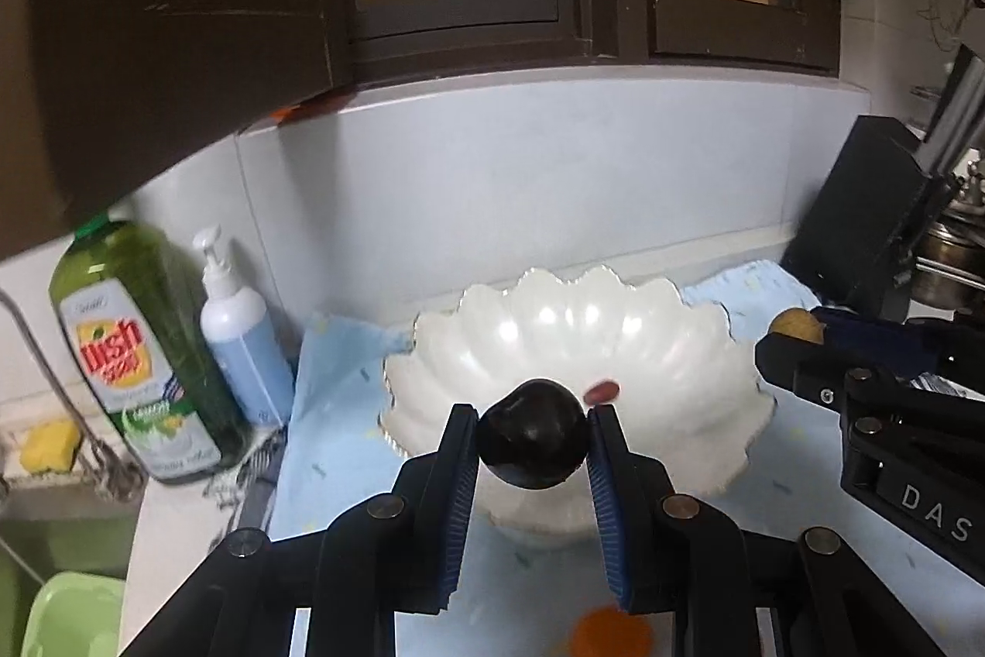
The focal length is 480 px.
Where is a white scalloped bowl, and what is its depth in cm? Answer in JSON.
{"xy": [654, 336], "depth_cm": 42.0}
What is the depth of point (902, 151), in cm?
34.6
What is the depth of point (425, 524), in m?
0.07
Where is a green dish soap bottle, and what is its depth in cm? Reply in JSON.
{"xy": [139, 359], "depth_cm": 25.5}
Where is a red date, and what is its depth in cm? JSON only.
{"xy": [602, 390], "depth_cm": 38.1}
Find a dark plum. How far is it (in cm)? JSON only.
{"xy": [534, 442], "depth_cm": 11.0}
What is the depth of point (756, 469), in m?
0.32
